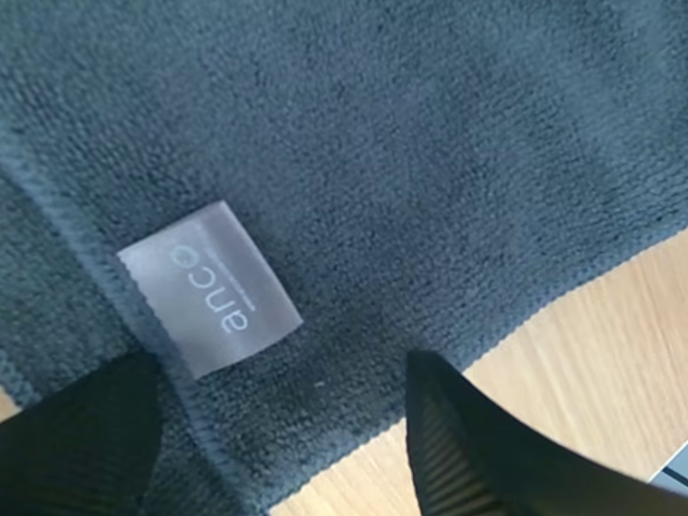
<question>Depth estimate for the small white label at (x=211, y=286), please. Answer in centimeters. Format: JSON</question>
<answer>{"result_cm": 9.4}</answer>
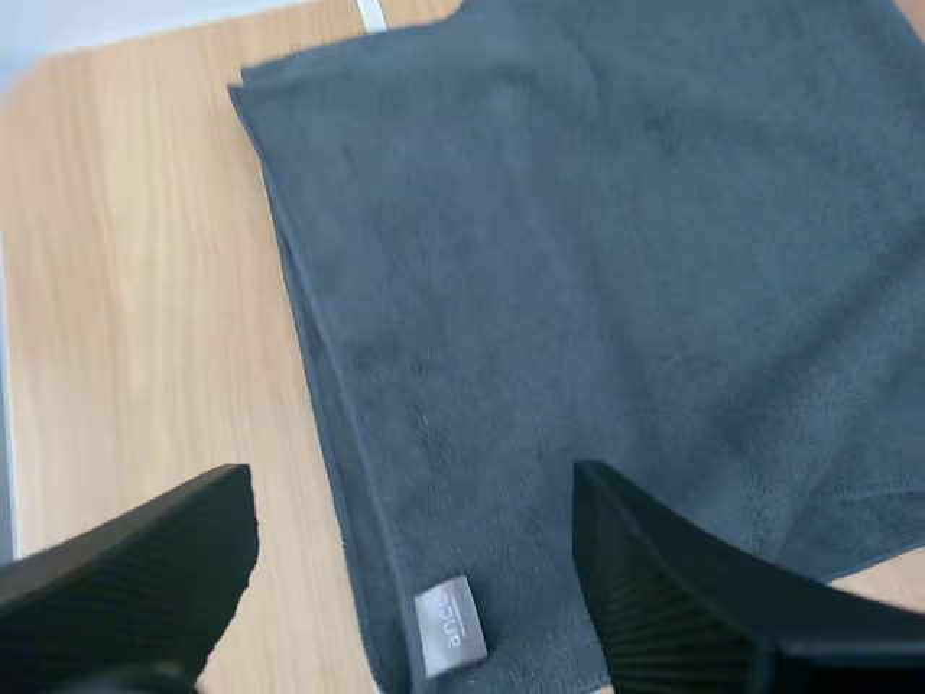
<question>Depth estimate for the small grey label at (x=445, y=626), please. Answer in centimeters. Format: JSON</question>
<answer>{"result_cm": 25.3}</answer>
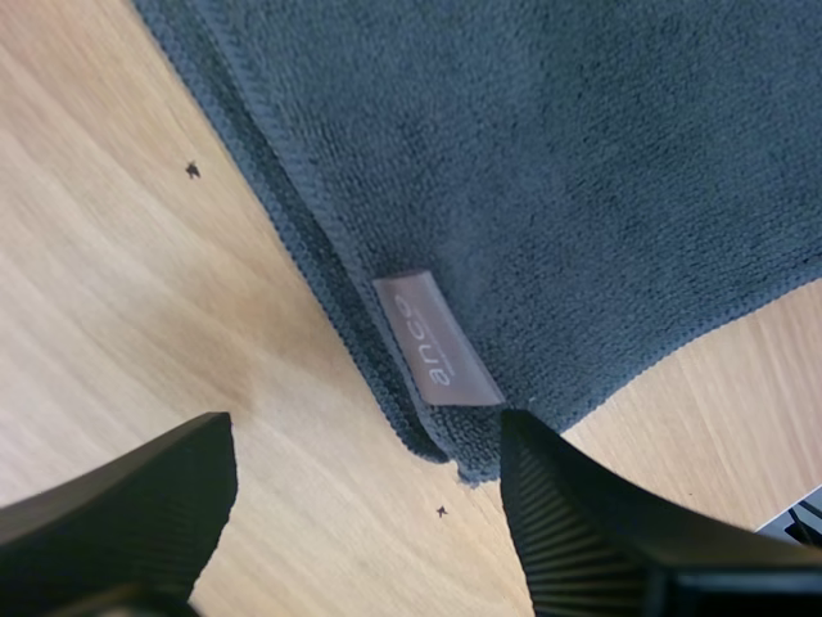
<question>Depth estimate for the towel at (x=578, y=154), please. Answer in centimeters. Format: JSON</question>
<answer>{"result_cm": 13.2}</answer>
